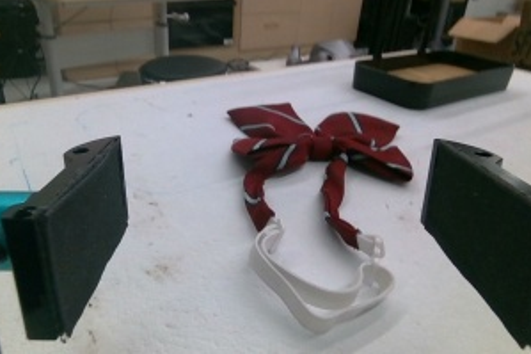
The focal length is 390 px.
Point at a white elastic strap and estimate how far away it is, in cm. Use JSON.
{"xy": [320, 306], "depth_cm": 16.5}
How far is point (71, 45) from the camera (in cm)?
177.9
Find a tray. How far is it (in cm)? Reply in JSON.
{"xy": [435, 70], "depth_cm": 52.0}
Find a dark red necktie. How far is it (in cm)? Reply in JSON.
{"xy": [350, 139], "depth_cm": 29.1}
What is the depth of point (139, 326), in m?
0.15
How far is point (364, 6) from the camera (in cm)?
345.0
